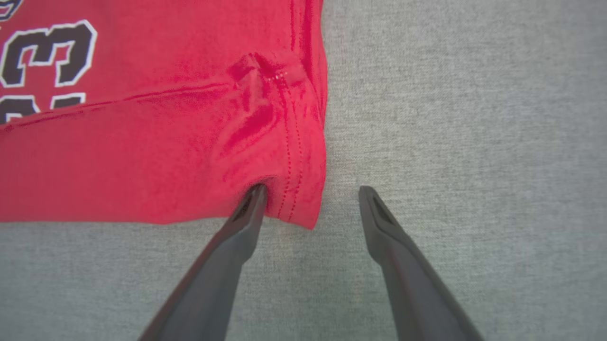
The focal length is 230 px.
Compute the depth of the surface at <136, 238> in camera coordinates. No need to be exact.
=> 13 cm
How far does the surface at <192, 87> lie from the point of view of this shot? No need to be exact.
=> 12 cm
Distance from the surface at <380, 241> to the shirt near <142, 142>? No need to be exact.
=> 12 cm
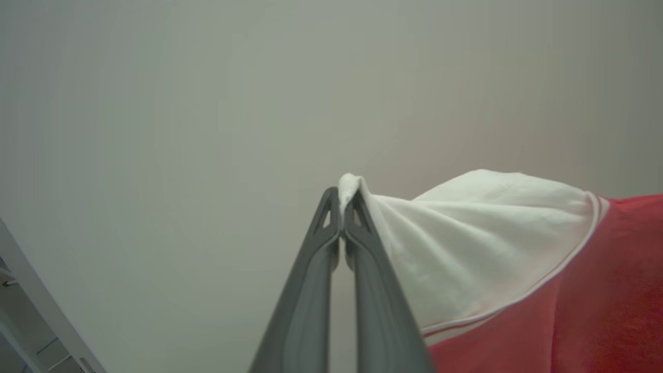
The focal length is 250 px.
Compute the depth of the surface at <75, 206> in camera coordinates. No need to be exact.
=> 36 cm
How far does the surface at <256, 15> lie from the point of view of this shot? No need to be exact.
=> 33 cm
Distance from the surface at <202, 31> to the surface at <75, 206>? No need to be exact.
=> 31 cm
